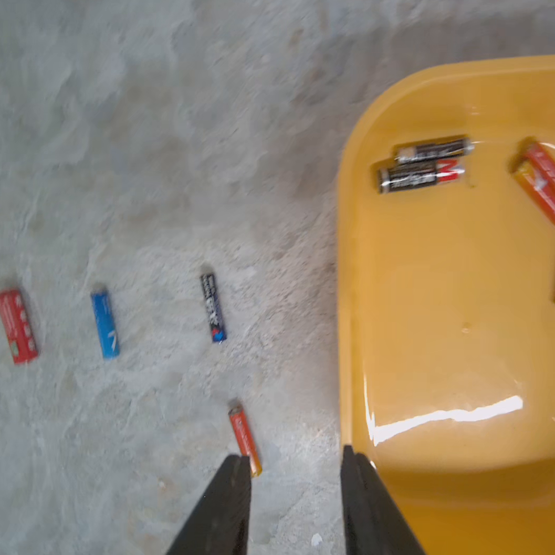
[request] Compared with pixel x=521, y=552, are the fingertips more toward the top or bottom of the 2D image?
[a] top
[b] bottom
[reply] a
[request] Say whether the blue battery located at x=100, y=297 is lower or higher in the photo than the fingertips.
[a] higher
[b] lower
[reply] a
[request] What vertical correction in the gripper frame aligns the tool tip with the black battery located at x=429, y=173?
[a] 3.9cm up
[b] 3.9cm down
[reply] a
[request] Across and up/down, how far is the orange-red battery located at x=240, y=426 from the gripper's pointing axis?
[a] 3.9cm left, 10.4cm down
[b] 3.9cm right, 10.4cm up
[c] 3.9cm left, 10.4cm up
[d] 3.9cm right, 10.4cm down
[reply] a
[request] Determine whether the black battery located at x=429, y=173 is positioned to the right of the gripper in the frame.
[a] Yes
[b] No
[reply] a
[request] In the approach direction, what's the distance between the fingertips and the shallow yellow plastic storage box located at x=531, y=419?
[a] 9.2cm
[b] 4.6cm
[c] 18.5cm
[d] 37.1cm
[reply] a
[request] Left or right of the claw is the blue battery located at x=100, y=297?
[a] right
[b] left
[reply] b
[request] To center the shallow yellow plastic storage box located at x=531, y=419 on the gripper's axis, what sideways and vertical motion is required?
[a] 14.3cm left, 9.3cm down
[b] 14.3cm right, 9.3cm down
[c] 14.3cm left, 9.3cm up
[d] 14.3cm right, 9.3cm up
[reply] b
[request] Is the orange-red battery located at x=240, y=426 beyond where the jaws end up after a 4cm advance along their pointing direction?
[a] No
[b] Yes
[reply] b
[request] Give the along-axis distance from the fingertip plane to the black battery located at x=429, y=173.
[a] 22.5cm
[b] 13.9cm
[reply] b
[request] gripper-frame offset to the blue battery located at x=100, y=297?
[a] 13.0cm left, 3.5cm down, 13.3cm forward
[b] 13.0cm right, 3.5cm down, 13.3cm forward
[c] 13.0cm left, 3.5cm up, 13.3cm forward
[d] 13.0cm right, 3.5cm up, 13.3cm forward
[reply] a
